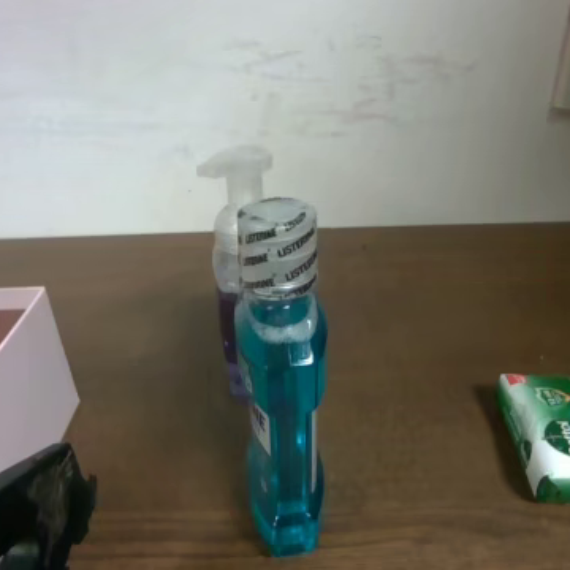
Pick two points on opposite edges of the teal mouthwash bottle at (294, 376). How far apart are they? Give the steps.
Real size ≈ 3.4 cm
Opposite edges: (243, 376), (325, 376)
Apparent size = 325 - 243 = 82 px
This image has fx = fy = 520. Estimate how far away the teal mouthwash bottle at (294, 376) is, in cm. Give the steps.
Depth = focal length × real size / apparent size = 520 × 3.4 / 82 = 21.6 cm
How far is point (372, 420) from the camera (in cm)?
34.6
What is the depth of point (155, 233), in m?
0.625
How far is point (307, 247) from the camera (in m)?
0.200
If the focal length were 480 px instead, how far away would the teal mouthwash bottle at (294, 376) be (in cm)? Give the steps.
Depth = focal length × real size / apparent size = 480 × 3.4 / 82 = 19.9 cm
